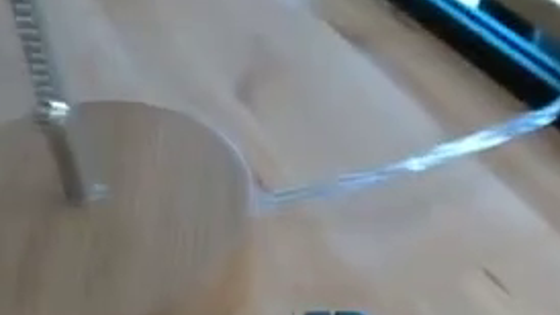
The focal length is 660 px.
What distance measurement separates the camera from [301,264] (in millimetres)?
282

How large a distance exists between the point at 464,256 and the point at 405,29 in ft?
0.657

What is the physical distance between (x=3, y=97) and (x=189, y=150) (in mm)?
152

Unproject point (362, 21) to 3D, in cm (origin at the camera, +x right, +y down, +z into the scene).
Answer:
(5.5, -8.9, 45.2)

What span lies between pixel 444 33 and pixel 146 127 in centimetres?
21.8

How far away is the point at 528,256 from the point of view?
28.7 cm

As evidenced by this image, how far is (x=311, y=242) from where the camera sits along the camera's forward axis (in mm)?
293

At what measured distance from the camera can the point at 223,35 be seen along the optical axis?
43.7 cm

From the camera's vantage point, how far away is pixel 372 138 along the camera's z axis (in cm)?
35.2

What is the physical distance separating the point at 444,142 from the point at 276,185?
9.5 centimetres

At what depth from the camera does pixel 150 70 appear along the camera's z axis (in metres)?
0.403

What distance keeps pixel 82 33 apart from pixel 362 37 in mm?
181

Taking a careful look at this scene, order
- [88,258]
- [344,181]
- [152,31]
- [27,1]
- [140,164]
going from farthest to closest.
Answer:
[152,31]
[344,181]
[140,164]
[88,258]
[27,1]

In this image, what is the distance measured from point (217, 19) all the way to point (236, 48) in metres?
0.042

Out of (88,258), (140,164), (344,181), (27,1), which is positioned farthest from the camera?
(344,181)

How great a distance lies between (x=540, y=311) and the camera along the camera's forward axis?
263mm

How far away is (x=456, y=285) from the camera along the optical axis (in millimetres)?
274

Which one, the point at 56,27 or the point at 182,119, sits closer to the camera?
the point at 182,119

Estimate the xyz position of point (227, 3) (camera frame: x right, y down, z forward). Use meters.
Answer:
(-0.036, -0.106, 0.473)

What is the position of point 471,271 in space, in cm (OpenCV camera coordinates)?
(8.2, 4.9, 28.0)

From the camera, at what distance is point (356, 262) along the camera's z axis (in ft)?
0.928

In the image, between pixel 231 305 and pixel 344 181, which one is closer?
pixel 231 305

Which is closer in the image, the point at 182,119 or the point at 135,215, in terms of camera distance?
the point at 135,215
